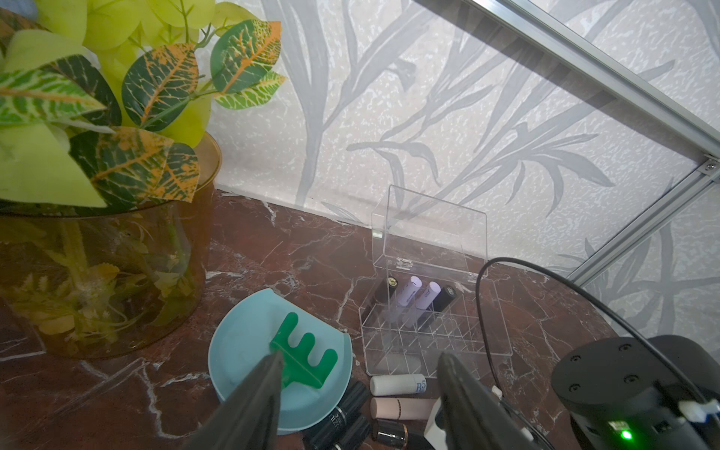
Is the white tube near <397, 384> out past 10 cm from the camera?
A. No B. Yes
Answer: B
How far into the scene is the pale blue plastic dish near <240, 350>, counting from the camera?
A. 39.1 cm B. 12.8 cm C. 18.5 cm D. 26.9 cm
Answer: D
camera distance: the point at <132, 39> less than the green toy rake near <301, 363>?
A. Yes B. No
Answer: A
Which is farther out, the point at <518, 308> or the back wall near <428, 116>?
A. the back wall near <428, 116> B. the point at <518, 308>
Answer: B
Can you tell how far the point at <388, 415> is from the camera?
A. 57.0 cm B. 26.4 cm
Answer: B
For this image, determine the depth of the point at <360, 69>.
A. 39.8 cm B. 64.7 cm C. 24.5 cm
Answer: A
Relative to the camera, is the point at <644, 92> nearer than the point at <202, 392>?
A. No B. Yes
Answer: A
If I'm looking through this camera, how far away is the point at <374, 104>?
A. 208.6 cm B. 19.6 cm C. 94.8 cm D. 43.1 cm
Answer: D
